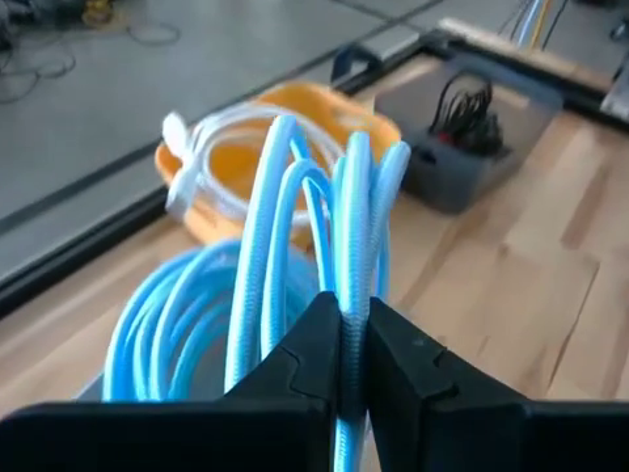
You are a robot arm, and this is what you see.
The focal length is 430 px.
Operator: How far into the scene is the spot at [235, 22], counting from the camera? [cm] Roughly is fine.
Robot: ~278 centimetres.
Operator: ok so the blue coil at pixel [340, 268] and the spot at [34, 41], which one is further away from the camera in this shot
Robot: The spot at [34, 41].
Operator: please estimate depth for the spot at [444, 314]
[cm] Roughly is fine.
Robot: ~37 centimetres.
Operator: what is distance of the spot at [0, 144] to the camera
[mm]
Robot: ~1729 millimetres.
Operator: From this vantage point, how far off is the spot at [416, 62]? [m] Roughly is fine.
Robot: ~0.69 metres.
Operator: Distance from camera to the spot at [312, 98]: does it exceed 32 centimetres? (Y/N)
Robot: Y.
